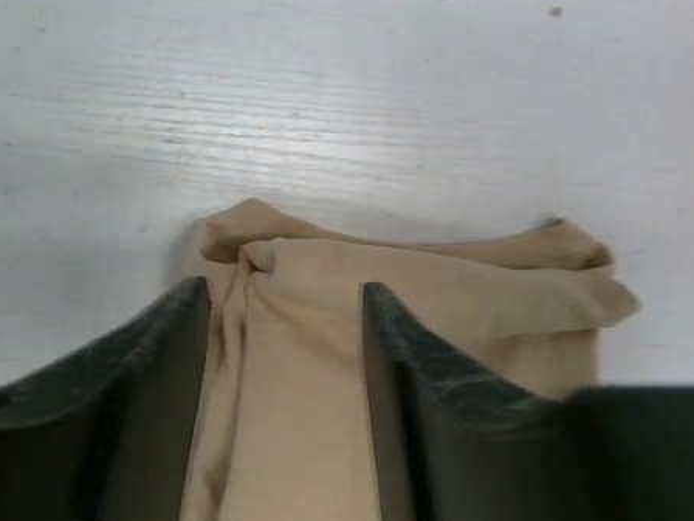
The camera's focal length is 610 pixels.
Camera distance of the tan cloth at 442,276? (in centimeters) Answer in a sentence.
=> Its depth is about 31.7 cm.
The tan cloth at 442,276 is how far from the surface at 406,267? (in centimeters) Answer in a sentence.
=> They're about 2.0 cm apart.
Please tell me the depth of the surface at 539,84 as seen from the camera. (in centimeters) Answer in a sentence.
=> That's 34.5 cm.
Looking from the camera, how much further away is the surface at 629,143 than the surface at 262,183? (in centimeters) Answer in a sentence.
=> I'd say 7.1 cm.
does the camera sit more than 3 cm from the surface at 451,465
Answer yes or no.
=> Yes
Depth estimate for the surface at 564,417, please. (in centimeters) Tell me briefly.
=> 3.9 cm.
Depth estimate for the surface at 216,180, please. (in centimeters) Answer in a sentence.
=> I'd estimate 29.2 cm.
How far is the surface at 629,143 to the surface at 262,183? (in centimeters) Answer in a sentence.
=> The distance is about 22.5 cm.
